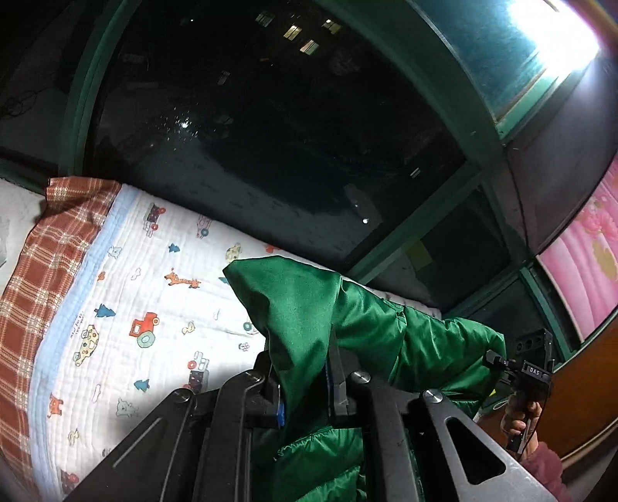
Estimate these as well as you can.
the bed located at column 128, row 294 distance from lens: 230 millimeters.
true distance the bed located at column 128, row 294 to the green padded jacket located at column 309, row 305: 258 millimeters.
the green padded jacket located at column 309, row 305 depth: 100 millimeters.
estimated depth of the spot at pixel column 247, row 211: 372 millimeters.
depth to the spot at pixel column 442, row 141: 306 millimeters.
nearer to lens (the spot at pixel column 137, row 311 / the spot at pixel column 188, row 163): The spot at pixel column 137, row 311.
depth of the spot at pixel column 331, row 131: 287 millimeters.
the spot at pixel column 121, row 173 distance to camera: 259 millimeters.
